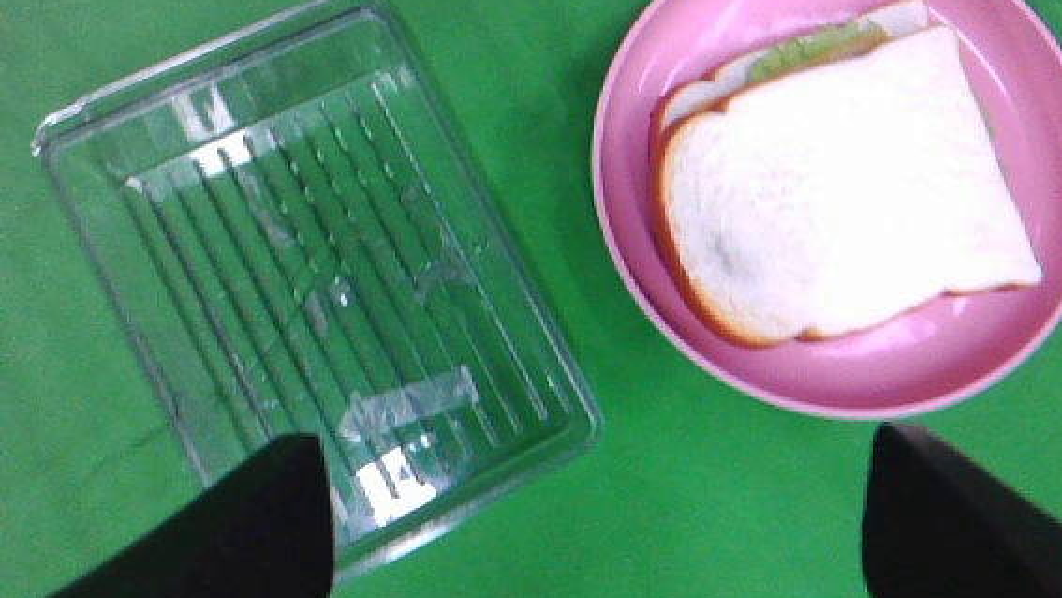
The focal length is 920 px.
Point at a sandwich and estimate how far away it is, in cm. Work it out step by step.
Position in the image: (843, 190)
Endpoints: (667, 244), (987, 134)
Size in pixels = √((987 − 667)² + (244 − 134)²) = 338 px
Real size ≈ 13.3 cm
Distance from the camera = focal length × real size ÷ size in pixels = 920 × 13.3 ÷ 338 = 36.2 cm
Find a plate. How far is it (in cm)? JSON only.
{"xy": [615, 201], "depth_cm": 37.4}
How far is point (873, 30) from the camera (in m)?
0.384
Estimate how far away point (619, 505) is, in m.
0.377
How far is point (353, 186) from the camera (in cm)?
38.4
